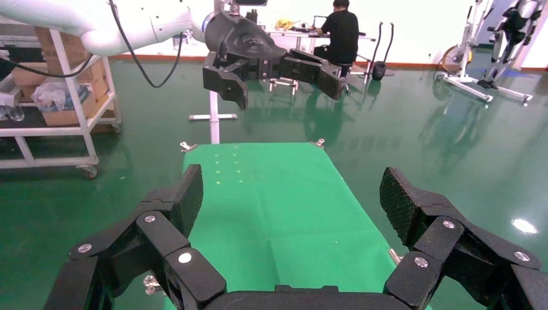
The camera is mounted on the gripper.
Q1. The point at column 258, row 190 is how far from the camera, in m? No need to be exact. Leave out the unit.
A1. 0.9

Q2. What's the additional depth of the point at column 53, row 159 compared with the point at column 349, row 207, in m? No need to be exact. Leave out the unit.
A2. 1.0

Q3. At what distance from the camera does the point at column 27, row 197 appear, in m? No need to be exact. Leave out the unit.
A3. 1.7

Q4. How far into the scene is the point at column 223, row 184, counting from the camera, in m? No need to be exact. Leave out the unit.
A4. 1.0

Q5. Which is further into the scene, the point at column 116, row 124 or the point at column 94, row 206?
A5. point at column 116, row 124

